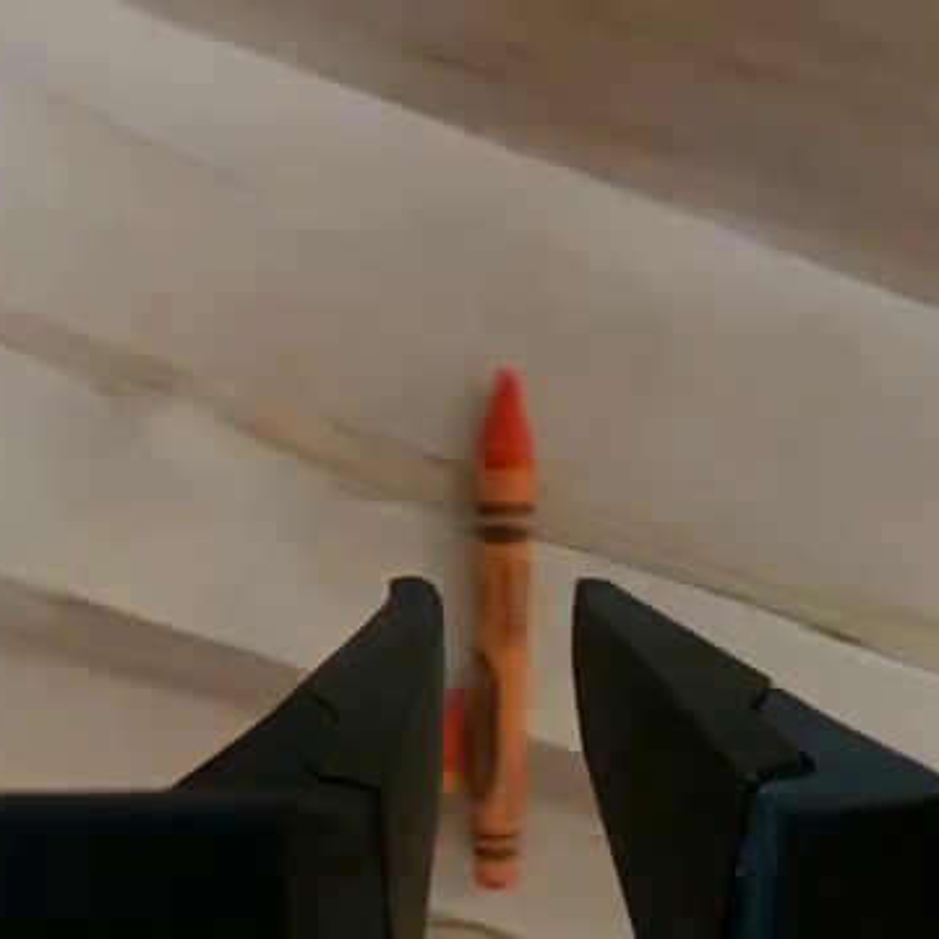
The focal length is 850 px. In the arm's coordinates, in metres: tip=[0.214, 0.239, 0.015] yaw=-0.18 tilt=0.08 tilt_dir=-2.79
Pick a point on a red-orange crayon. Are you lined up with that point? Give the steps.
Red-orange crayon: at (494, 627)
Going straight down, the gripper lands at: (519, 542)
Gap right in the picture ≈ -0.003 m
Gap up in the picture ≈ -0.015 m
Picture right, in the arm's axes = (cos(yaw), sin(yaw)) = (cos(-0.18), sin(-0.18)) = (0.984, -0.179)
Picture up, in the arm's axes = (-sin(yaw), cos(yaw)) = (0.179, 0.984)
Move = gap right × picture right + gap up × picture up = -0.003 × (0.984, -0.179) + (-0.015) × (0.179, 0.984) = (-0.006, -0.014) m
Goal = tip + move = (0.214, 0.239) + (-0.006, -0.014) = (0.208, 0.225) m
Length of the move = √((-0.006)² + (-0.014)²) = 0.015 m
Lined up (within 0.02 m)? 0.015 < 0.02, so yes
